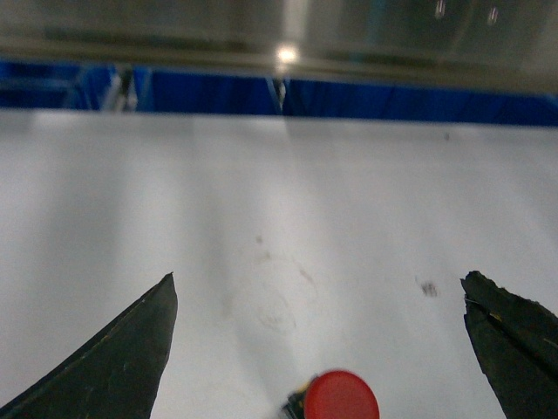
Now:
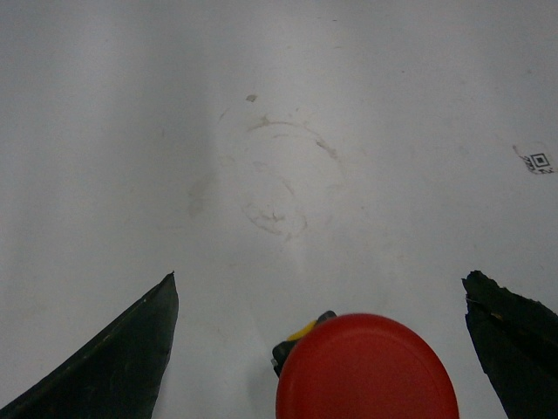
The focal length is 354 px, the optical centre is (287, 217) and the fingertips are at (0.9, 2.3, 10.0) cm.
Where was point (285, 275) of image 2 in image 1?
[283, 356]
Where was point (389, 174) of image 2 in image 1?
[344, 293]
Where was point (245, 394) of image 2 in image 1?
out of view
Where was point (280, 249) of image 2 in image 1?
[279, 339]
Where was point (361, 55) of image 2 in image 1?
[324, 217]
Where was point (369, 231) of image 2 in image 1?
[333, 329]
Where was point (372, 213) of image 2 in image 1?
[335, 318]
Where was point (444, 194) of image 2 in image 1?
[376, 307]
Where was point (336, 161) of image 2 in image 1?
[312, 284]
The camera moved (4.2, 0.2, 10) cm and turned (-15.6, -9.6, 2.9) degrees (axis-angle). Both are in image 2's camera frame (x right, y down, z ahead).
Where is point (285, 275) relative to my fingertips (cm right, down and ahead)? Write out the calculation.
Match in image 1: (283, 356)
Lens distortion: small
Without the rotation = (283, 356) rotated by (15.6, 9.6, -2.9) degrees = (346, 253)
Disparity in x = 346 - 285 = 61 px
Pixels from centre = 346 - 287 = 59 px
Depth = (focal length * move right - pixels from centre * move ahead) / disparity = (354 * 4.2 - 59 * 10) / 61 = (1486.8 - 590) / 61 = 896.8 / 61 = 14.7 cm
Right of the camera = (x - centre x) * depth / focal length = (285 - 287) * 14.7 / 354 = -0.1 cm
Down from the camera = (y - centre y) * depth / focal length = (275 - 217) * 14.7 / 354 = 2.4 cm
Offset = (right, down, depth) - fingertips = (-0.1, 2.4, 14.7) - (0.9, 2.3, 10.0) = (-1.0, 0.1, 4.7) cm
Would closing now pinch that exact spot? no
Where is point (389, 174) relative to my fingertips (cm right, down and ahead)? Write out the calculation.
Match in image 1: (344, 293)
Lens distortion: small
Without the rotation = (344, 293) rotated by (15.6, 9.6, -2.9) degrees = (407, 192)
Disparity in x = 407 - 389 = 18 px
Pixels from centre = 407 - 287 = 120 px
Depth = (focal length * move right - pixels from centre * move ahead) / disparity = (354 * 4.2 - 120 * 10) / 18 = (1486.8 - 1200) / 18 = 286.8 / 18 = 15.9 cm
Right of the camera = (x - centre x) * depth / focal length = (389 - 287) * 15.9 / 354 = 4.6 cm
Down from the camera = (y - centre y) * depth / focal length = (174 - 217) * 15.9 / 354 = -1.9 cm
Offset = (right, down, depth) - fingertips = (4.6, -1.9, 15.9) - (0.9, 2.3, 10.0) = (3.7, -4.2, 5.9) cm
Would closing now pinch that exact spot? no
